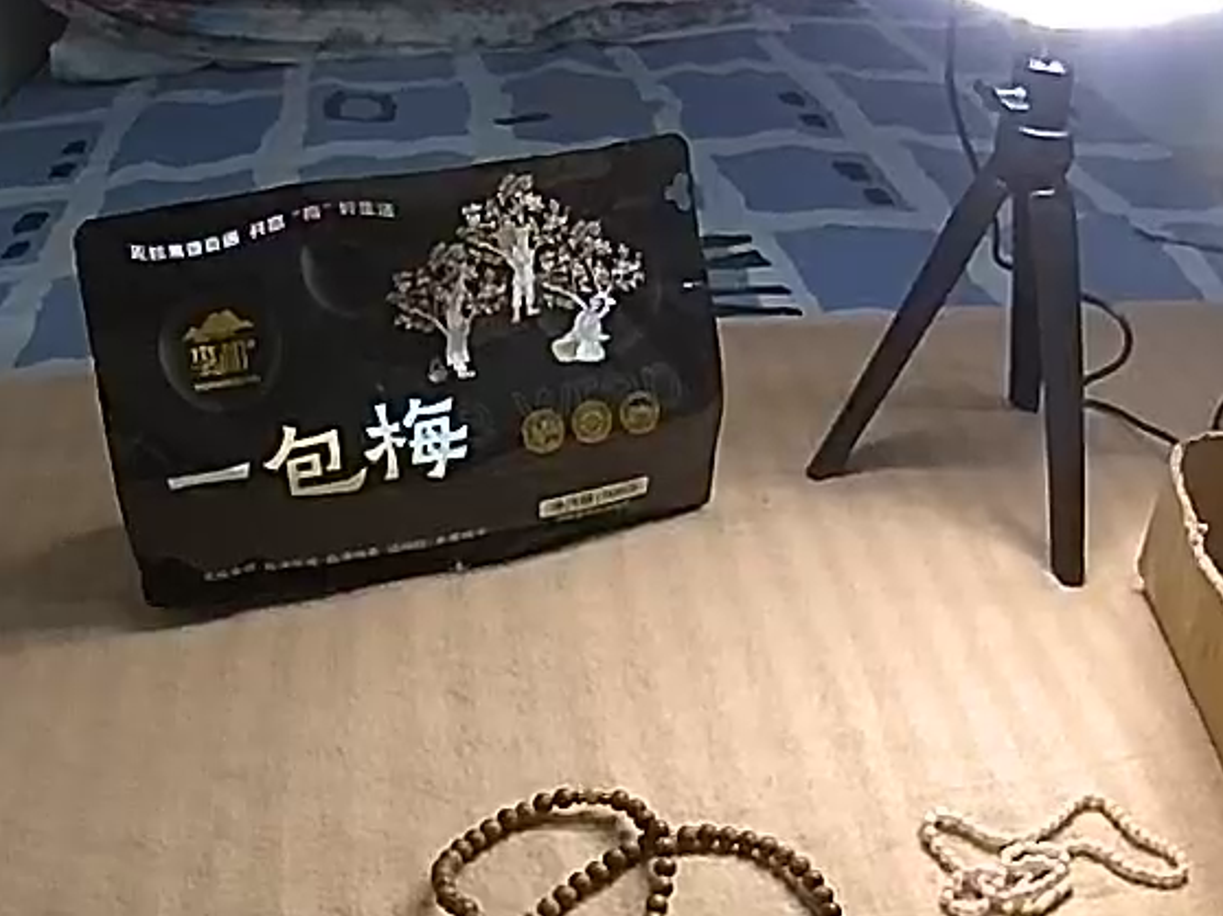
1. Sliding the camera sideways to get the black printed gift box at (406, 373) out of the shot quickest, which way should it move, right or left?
Right
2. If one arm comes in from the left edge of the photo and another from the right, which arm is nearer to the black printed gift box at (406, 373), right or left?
Left
